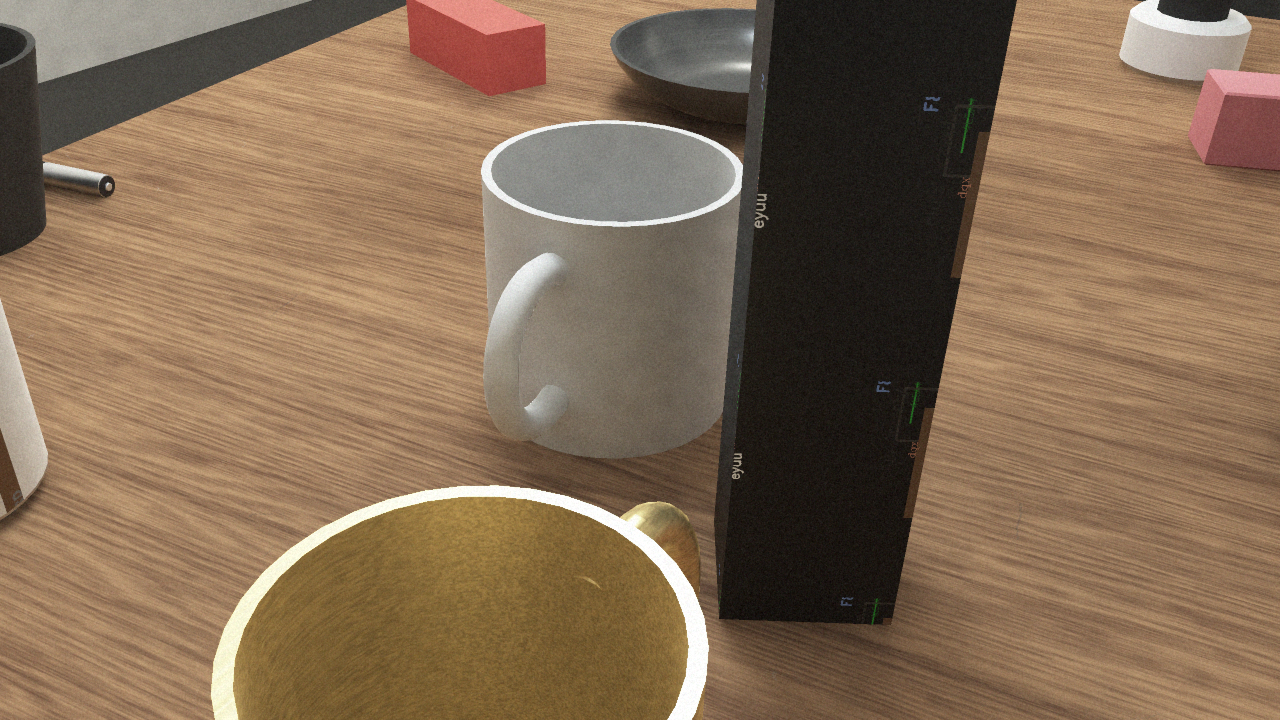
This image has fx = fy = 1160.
depth from camera for the battery at (78, 180)
[centimetres]
The depth is 52.2 cm.
What distance separates the spot at pixel (367, 443) from the spot at pixel (1216, 702)? [centimetres]
Around 25.6 cm, point to point.
Check if the spot at pixel (790, 74) is closer to camera than the block at (479, 43). (Y/N)
Y
